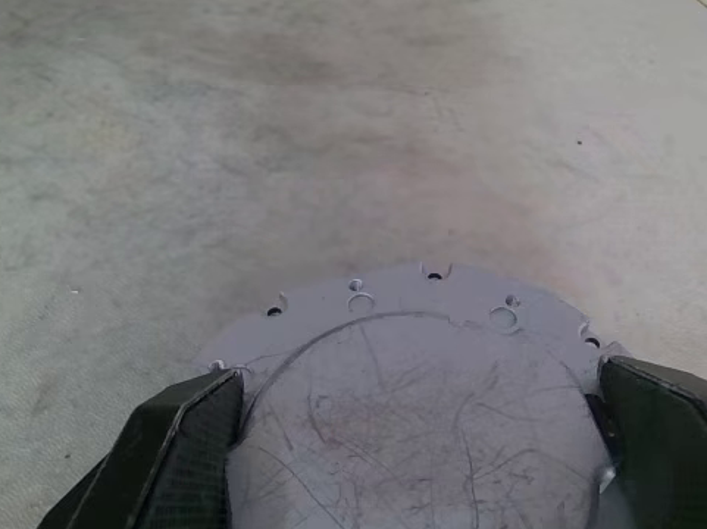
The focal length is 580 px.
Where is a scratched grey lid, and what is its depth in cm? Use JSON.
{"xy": [418, 462], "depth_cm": 9.0}
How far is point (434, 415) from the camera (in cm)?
9.5
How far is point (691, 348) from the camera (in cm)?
14.5
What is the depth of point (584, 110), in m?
0.196
